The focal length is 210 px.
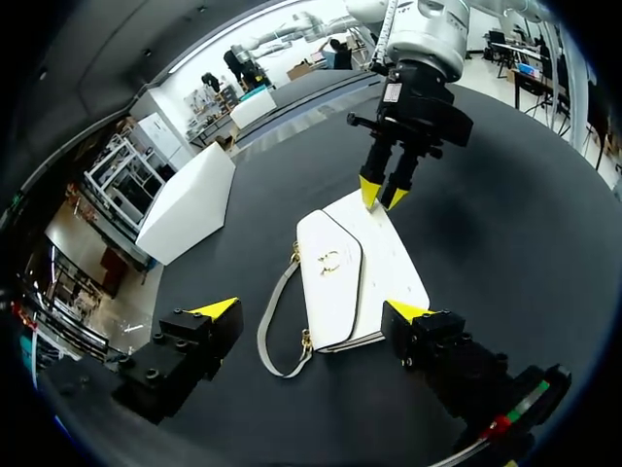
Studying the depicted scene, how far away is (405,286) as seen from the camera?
19.2 centimetres

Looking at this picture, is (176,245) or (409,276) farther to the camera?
(176,245)

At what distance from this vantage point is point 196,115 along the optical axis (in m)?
4.087

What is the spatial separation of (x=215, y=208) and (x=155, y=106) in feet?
17.674

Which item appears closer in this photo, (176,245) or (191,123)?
(176,245)

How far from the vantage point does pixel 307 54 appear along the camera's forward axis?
3.701 m

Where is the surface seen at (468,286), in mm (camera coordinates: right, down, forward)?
(204, 70, 201)

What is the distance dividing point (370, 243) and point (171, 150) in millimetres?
5125

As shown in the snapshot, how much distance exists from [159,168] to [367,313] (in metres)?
4.776

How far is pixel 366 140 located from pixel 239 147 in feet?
3.026

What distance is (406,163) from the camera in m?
0.231

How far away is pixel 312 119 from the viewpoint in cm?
77.4

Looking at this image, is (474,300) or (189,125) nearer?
(474,300)

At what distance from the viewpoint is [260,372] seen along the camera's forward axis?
25.0cm

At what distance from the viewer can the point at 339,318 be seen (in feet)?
0.661

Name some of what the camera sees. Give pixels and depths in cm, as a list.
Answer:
- strap [261, 337]: 28.3 cm
- handbag [380, 258]: 22.5 cm
- gold clasp [330, 262]: 25.0 cm

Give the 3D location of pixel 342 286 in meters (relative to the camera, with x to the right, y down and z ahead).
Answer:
(0.035, 0.060, 0.222)

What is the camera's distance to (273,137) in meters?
0.833
